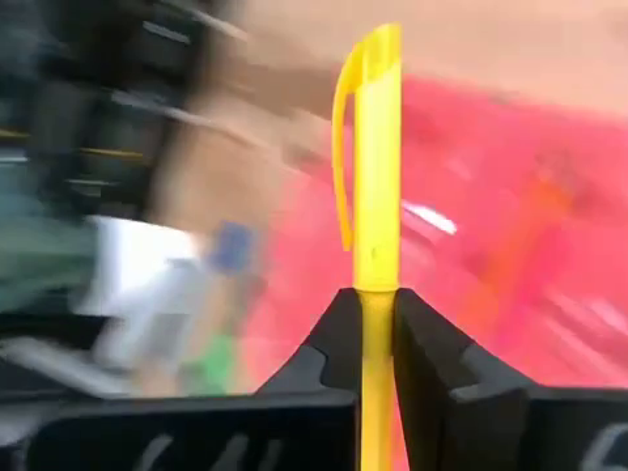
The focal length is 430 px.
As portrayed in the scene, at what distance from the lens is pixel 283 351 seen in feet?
0.94

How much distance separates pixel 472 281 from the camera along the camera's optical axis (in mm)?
194

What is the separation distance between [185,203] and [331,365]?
1.307 feet

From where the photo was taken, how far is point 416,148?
0.23m

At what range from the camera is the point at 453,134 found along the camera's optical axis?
0.704 ft

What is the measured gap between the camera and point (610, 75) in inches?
6.44

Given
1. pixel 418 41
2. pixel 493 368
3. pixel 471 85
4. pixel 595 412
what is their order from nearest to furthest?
pixel 595 412 < pixel 493 368 < pixel 471 85 < pixel 418 41

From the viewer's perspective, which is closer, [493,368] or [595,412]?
[595,412]

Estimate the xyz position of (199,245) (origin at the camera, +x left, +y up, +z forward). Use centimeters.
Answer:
(10.6, -0.9, 40.1)

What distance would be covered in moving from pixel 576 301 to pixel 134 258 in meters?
0.35

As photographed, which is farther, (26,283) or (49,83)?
(49,83)

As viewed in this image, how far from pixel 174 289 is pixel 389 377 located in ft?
1.09

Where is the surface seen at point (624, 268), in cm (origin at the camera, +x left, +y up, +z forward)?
(-11.6, -1.3, 15.0)

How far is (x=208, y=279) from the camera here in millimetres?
375

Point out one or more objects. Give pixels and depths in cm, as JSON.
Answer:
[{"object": "yellow marker", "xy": [373, 162], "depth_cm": 9.5}]

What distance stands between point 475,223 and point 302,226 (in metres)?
0.13

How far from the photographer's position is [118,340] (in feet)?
1.26

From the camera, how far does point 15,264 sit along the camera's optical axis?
1.117 feet
